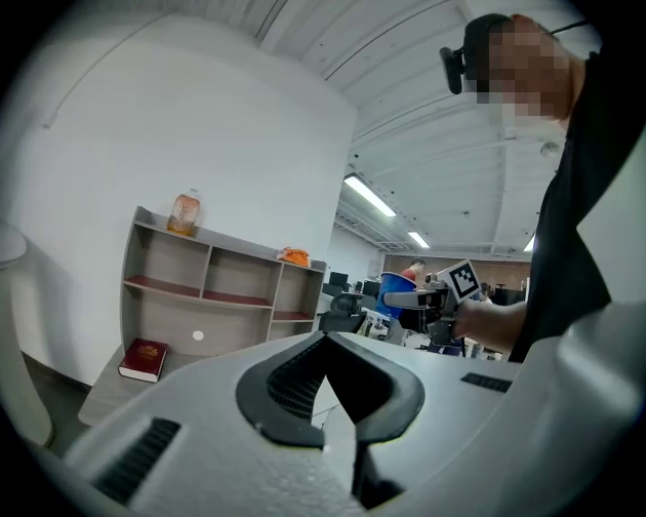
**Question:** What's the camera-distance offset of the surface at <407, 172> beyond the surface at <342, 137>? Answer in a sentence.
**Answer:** Subtracting the depth of the surface at <342, 137> from that of the surface at <407, 172> gives 2.8 ft.

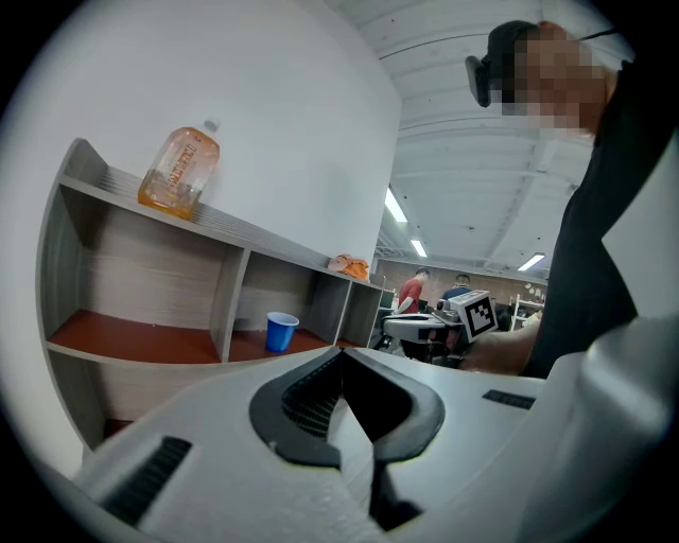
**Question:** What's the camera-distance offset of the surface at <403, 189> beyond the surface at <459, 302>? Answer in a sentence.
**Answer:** Subtracting the depth of the surface at <459, 302> from that of the surface at <403, 189> gives 6.8 ft.

